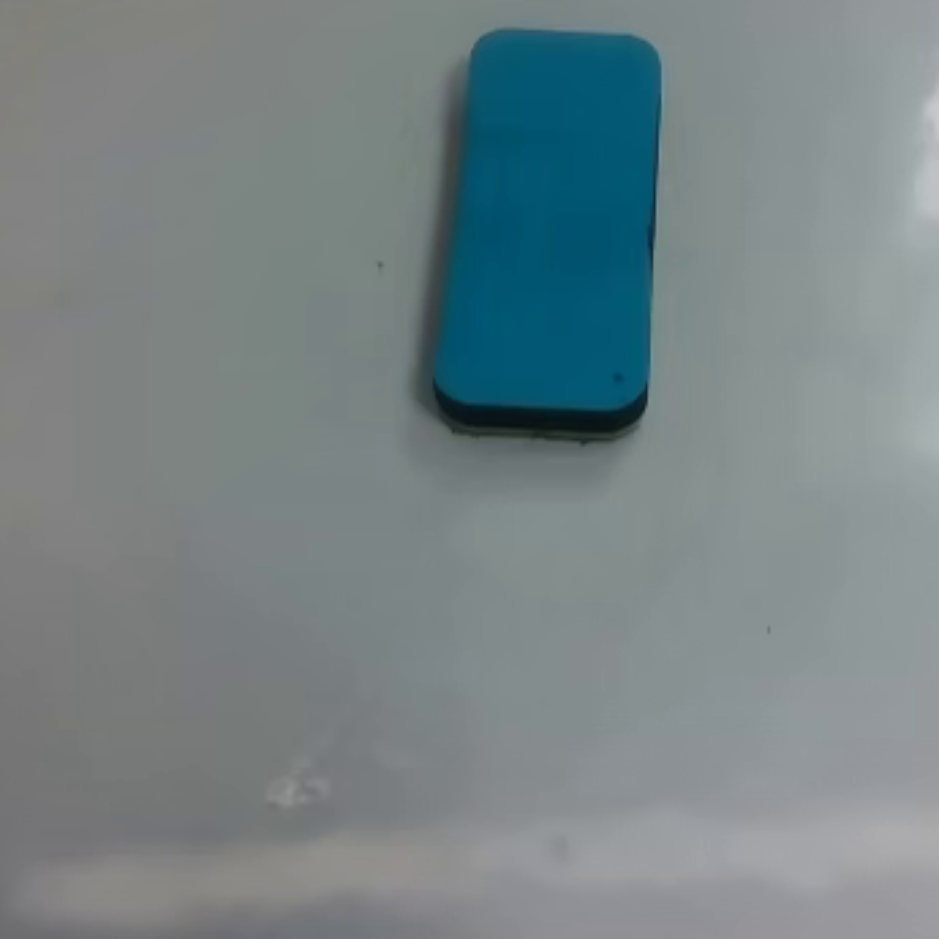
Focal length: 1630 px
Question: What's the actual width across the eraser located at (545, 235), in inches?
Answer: 2.0 in.

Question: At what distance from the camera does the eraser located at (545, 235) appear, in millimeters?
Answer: 396 mm.

